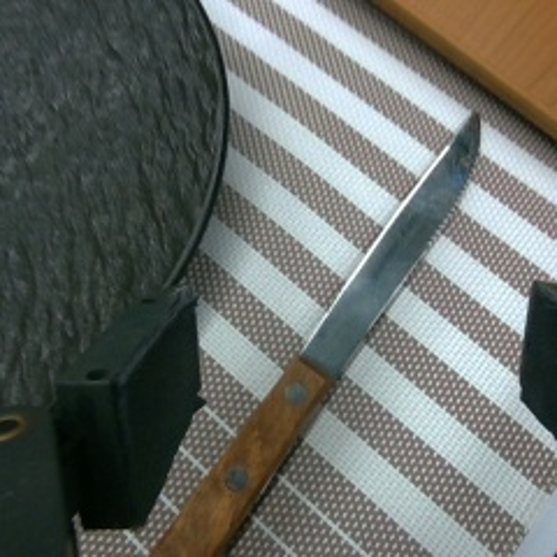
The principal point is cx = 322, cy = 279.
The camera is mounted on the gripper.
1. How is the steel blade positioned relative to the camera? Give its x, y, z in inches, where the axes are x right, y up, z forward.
(0.6, -0.1, 6.5)
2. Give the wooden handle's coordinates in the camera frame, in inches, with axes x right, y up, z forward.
(-1.4, -2.8, 5.5)
